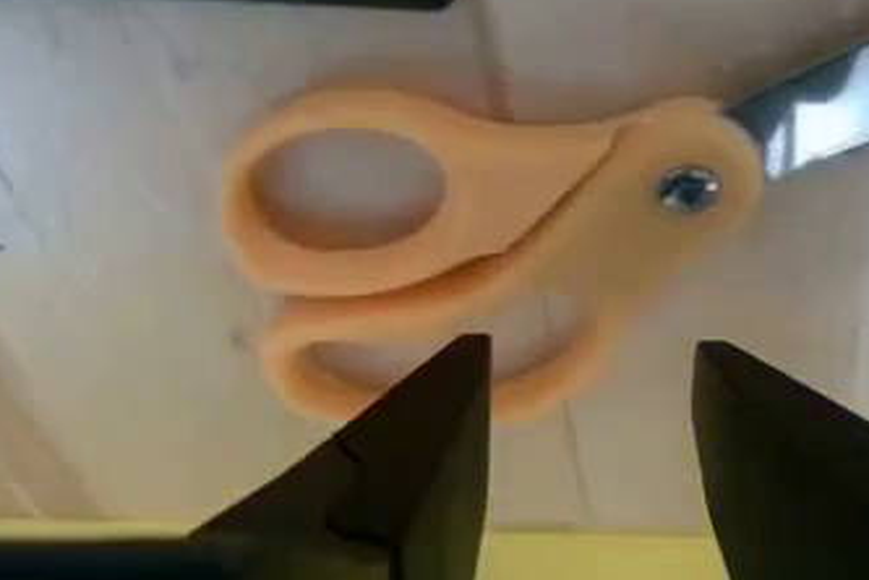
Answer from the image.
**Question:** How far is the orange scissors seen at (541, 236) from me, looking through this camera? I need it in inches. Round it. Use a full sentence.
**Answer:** The camera depth at the orange scissors seen at (541, 236) is 4 in.

